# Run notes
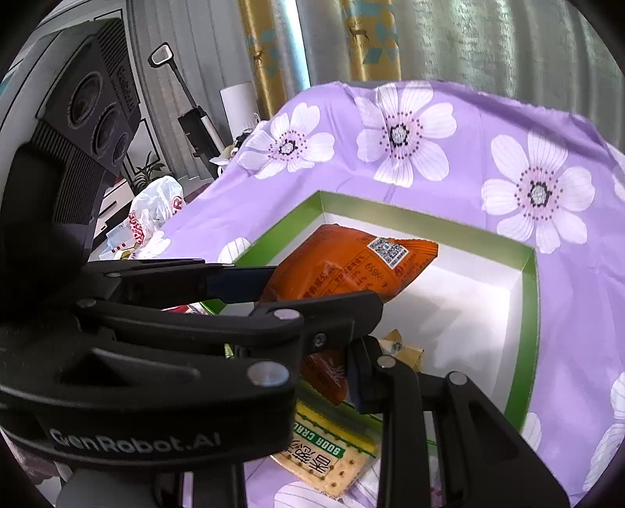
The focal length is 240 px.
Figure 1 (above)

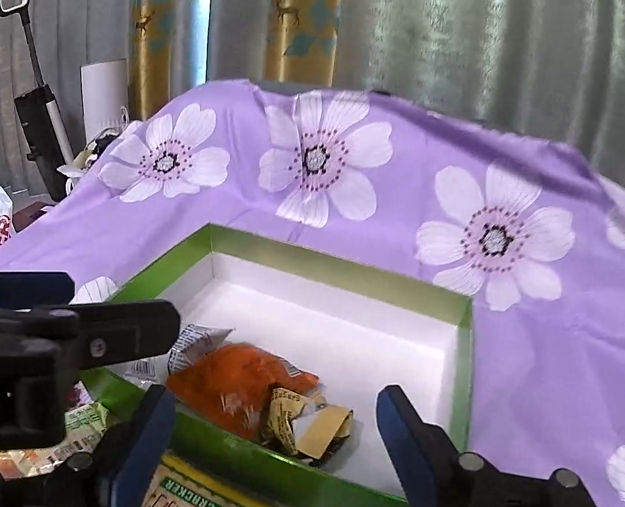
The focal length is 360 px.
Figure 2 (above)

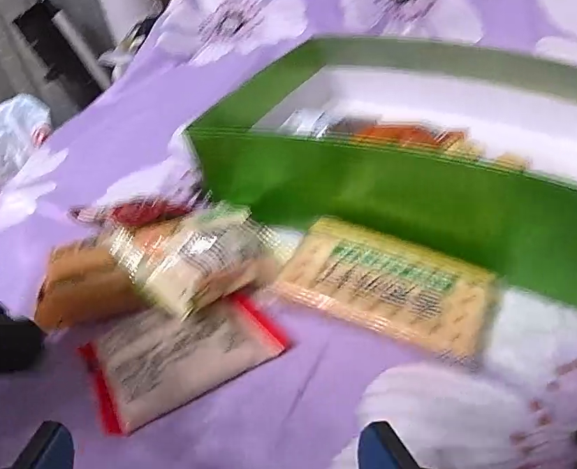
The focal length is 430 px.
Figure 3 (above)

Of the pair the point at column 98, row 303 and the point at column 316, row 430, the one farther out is the point at column 98, row 303.
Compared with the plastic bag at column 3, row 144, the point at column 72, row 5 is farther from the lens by 582 millimetres.
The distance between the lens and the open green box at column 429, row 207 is 206 millimetres.
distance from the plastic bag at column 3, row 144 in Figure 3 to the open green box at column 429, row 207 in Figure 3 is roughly 833 millimetres
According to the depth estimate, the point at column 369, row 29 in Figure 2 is 799 millimetres from the camera.
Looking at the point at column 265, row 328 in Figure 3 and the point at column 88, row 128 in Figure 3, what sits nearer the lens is the point at column 265, row 328 in Figure 3.
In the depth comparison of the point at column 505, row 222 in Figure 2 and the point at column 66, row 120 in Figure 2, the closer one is the point at column 505, row 222 in Figure 2.
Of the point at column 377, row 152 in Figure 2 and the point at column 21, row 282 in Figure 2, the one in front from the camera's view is the point at column 21, row 282 in Figure 2.
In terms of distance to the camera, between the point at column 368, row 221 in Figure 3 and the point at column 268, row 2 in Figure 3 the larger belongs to the point at column 268, row 2 in Figure 3.
